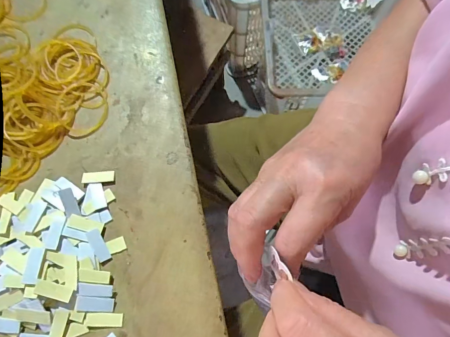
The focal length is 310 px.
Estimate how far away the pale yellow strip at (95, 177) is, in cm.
28.0
